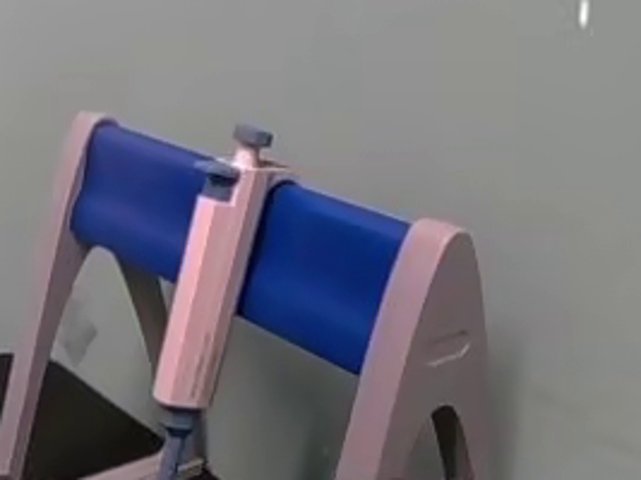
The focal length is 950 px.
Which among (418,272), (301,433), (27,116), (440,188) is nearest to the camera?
(418,272)

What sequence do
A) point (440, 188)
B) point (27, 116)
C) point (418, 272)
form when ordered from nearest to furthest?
point (418, 272)
point (440, 188)
point (27, 116)

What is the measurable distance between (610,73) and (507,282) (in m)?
0.116

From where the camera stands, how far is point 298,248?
44.0cm

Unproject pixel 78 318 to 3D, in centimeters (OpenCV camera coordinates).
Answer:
(-21.6, 7.0, 84.9)

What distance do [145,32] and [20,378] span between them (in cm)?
26.3

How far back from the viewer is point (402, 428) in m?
0.391

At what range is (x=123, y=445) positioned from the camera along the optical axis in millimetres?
742

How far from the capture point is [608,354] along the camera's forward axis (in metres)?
0.434

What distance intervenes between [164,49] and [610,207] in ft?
1.214

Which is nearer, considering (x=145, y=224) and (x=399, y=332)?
(x=399, y=332)

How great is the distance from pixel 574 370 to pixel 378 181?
0.515 feet

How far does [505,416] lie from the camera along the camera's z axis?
1.593ft

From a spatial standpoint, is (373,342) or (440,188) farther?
(440,188)

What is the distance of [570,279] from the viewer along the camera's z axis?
0.445m

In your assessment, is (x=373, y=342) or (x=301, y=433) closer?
(x=373, y=342)

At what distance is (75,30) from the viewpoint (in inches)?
30.30

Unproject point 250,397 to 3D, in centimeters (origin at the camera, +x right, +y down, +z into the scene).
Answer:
(-4.9, 11.1, 66.0)

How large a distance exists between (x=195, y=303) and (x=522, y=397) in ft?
0.563

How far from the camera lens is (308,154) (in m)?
0.576

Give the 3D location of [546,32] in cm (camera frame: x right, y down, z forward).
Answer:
(10.4, -9.5, 43.7)

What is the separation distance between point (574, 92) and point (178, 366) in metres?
0.223

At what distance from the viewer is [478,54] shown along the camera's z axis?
46.9 cm
